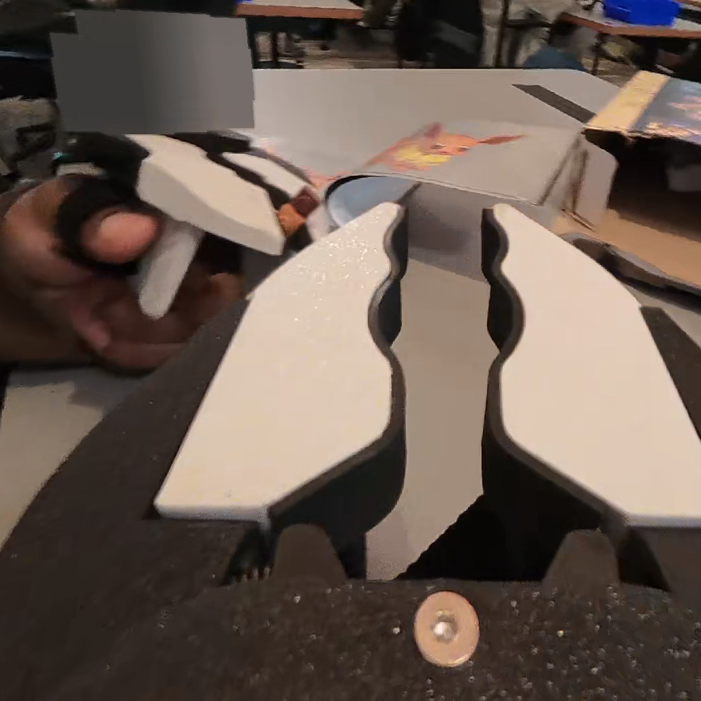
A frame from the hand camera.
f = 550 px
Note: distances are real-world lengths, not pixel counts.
[request] How long would a straight line from point 157,289 to point 25,205 be? Answer in a sentence.
[reply] Measured in 3D, the distance from point 157,289 to point 25,205 is 0.099 m.
[request] Now determine: point 11,211 or point 546,54, which is farther from the camera? Answer in a sentence.
[reply] Depth comparison of point 11,211 and point 546,54: the farther is point 546,54.
[request] If I'm looking through this camera, how far away is point 17,447? Answer in a sentence.
[reply] Measured from the camera, point 17,447 is 0.268 m away.
